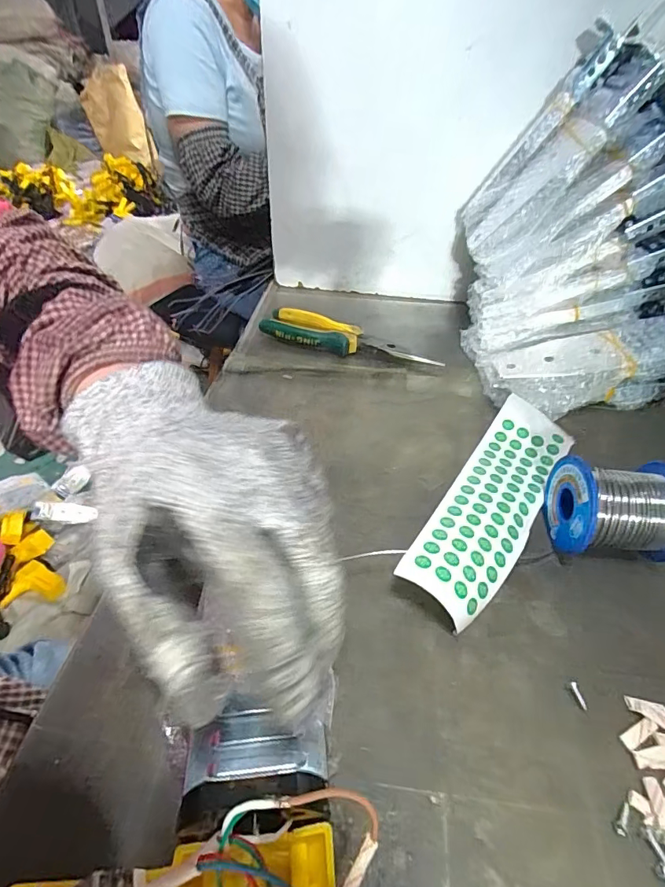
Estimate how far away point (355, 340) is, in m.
0.475
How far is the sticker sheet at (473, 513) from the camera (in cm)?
32.3
